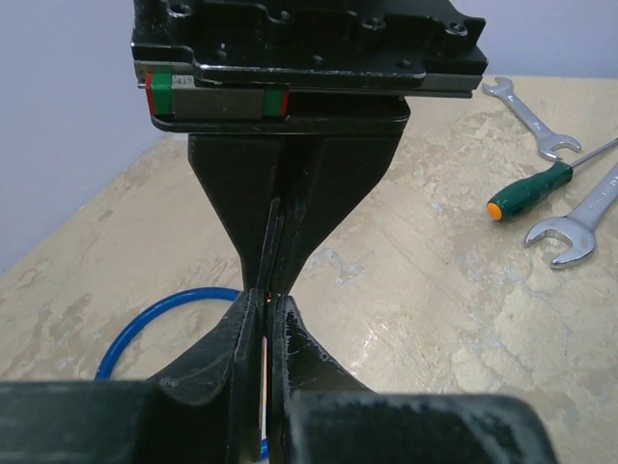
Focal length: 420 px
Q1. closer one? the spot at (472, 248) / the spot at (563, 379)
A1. Should be the spot at (563, 379).

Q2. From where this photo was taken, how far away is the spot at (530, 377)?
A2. Somewhere near 28.9 cm.

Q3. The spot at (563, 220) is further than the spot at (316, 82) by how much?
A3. The spot at (563, 220) is 26.8 cm farther back.

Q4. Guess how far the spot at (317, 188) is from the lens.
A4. The depth is 11.5 cm.

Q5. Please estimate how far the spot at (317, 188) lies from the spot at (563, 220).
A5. Roughly 32.1 cm.

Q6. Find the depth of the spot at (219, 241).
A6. Close to 47.5 cm.

